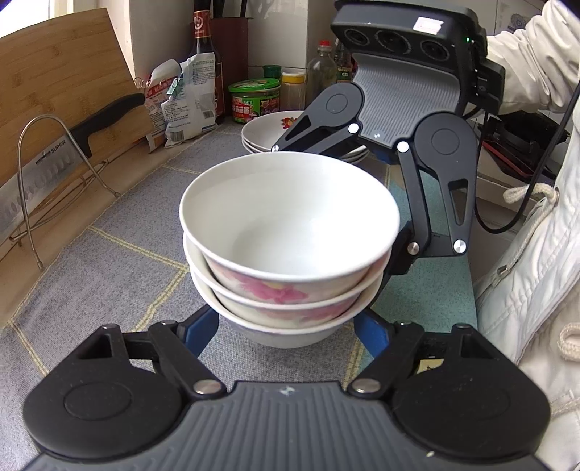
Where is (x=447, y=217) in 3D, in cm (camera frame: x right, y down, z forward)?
(8.7, -1.4, 12.8)

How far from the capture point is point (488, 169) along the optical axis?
0.43 metres

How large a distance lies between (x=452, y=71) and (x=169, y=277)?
0.26 metres

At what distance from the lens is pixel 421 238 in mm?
137

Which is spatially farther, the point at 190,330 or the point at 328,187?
the point at 328,187

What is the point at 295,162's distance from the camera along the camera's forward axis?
16.1 centimetres

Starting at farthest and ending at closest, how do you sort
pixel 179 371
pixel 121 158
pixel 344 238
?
1. pixel 121 158
2. pixel 344 238
3. pixel 179 371

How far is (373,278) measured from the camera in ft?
0.34

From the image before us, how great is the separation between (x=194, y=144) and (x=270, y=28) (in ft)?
1.09

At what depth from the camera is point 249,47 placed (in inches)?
19.85

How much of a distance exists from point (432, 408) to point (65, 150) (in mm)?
371

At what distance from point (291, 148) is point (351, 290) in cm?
13.8

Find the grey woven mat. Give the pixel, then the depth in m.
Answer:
(109, 261), 0.226 m

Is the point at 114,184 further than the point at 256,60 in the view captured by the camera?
No

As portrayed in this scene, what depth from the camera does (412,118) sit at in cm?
14.3

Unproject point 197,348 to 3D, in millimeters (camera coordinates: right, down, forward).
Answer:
(-39, 47, 109)

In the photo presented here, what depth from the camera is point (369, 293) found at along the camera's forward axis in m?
0.11

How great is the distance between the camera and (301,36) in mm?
456
